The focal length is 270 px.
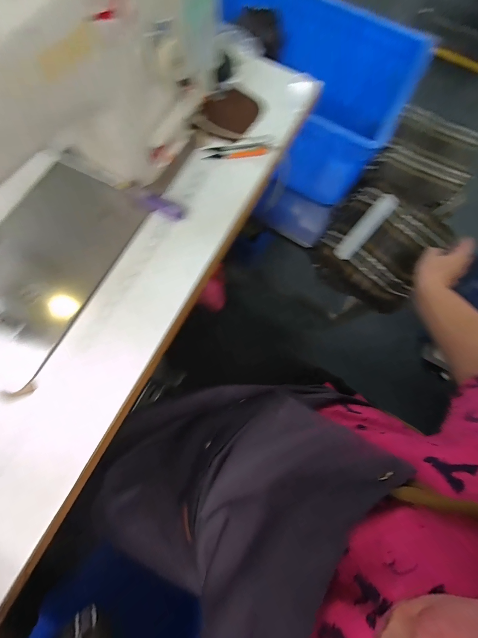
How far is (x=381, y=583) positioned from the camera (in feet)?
0.602

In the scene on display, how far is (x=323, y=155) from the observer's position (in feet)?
2.068

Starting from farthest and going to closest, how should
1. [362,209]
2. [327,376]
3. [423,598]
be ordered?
[362,209], [327,376], [423,598]

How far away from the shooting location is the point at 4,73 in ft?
0.725

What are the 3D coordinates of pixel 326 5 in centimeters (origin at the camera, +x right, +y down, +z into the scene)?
(20.0, -71.2, 61.5)

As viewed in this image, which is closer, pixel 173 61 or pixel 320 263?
pixel 173 61

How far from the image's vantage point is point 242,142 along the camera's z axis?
449 millimetres

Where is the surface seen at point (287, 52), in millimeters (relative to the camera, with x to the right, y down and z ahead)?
(129, -702, 714)

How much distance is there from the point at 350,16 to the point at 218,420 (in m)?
0.903

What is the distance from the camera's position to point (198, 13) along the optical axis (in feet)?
1.095

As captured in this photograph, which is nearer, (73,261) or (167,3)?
(167,3)

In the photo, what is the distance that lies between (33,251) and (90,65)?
0.253 meters

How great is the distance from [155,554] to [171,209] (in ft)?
1.825

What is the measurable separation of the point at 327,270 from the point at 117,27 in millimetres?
529

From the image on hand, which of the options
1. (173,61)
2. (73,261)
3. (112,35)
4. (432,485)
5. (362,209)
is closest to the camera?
(432,485)

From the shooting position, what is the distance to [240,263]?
96.1 centimetres

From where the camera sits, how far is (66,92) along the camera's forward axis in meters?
0.276

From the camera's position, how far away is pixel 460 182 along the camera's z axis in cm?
60.5

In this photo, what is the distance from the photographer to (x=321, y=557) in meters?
0.180

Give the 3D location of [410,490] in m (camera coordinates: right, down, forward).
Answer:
(0.121, 0.121, 0.190)

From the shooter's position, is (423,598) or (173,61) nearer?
(423,598)

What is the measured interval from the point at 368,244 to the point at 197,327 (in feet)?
1.462

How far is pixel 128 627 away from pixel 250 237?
0.914 metres
